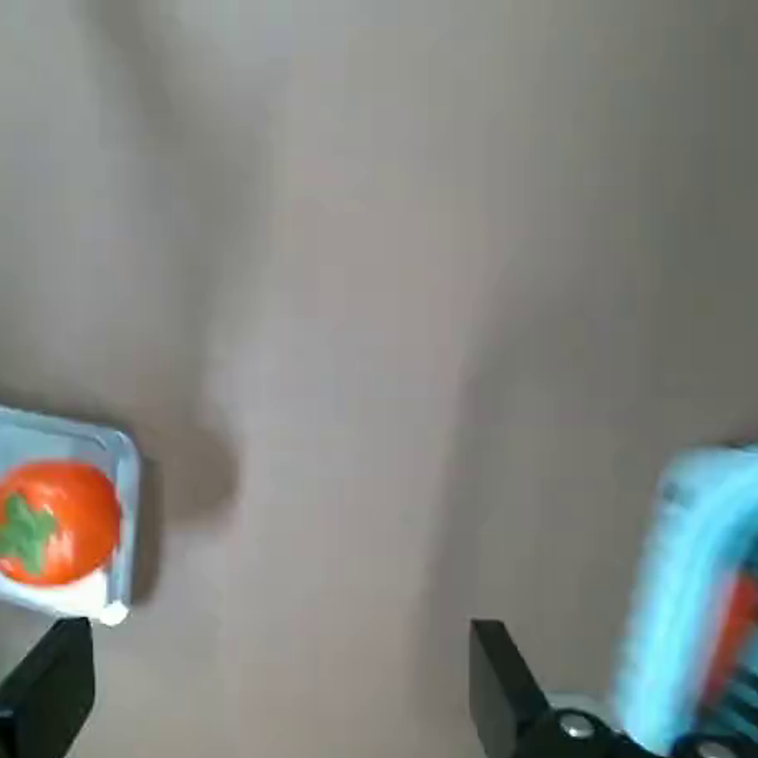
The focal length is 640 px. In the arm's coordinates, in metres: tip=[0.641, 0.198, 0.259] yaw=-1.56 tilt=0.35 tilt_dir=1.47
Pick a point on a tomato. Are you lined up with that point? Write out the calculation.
Tomato: pixel (55, 515)
Spot straight below the gripper: (452, 459)
Error right in the picture ≈ -0.216 m
Error up in the picture ≈ -0.029 m
Picture right, in the arm's axes = (cos(yaw), sin(yaw)) = (cos(-1.56), sin(-1.56)) = (0.011, -1.000)
Picture up, in the arm's axes = (-sin(yaw), cos(yaw)) = (1.000, 0.011)
Move = error right × picture right + error up × picture up = -0.216 × (0.011, -1.000) + (-0.029) × (1.000, 0.011) = (-0.031, 0.216) m
Goal = tip + move = (0.641, 0.198) + (-0.031, 0.216) = (0.610, 0.414) m
Length of the move = √((-0.031)² + 0.216²) = 0.218 m
Lined up (within 0.02 m)? 0.218 ≥ 0.02, so no
